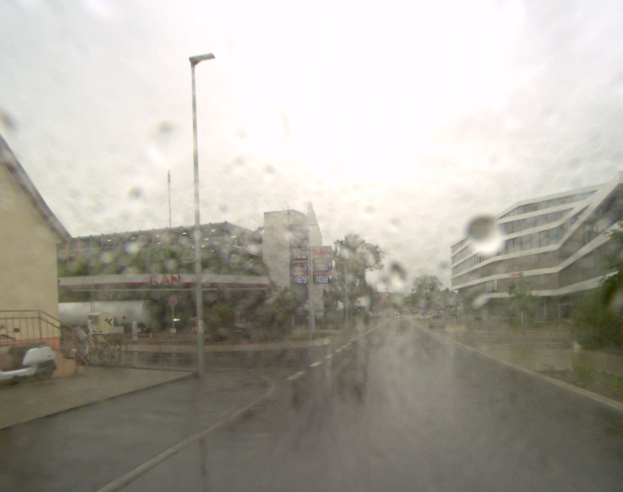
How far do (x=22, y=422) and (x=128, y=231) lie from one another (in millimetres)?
65338

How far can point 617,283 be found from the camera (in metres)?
17.4

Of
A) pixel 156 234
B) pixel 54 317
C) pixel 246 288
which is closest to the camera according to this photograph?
pixel 54 317

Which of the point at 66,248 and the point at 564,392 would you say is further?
the point at 66,248

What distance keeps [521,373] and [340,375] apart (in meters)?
5.18

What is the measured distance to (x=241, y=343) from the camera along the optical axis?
26.2m

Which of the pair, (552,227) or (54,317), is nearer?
(54,317)

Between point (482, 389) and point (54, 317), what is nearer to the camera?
point (482, 389)

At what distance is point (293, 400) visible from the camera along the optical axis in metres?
8.27

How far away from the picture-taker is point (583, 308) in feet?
55.2

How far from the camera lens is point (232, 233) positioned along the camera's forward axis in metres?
64.9

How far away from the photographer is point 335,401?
26.1 feet

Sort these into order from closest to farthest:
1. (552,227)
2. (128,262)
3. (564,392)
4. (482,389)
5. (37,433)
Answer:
(37,433) < (564,392) < (482,389) < (128,262) < (552,227)

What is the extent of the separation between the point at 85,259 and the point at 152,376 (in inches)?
2294

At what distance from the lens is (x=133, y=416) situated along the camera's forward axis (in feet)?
21.3

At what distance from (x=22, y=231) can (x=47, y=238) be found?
61 centimetres

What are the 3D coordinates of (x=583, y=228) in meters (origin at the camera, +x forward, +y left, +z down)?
(52.63, -36.07, -2.20)

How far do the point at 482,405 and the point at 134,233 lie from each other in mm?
66854

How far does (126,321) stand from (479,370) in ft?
107

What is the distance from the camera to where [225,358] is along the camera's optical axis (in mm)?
26428

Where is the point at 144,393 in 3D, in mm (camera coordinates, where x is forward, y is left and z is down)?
(8030, 3355, 3006)

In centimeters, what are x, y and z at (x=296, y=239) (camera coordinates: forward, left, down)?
(7138, 233, -62)

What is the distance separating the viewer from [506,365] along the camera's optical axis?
1226cm
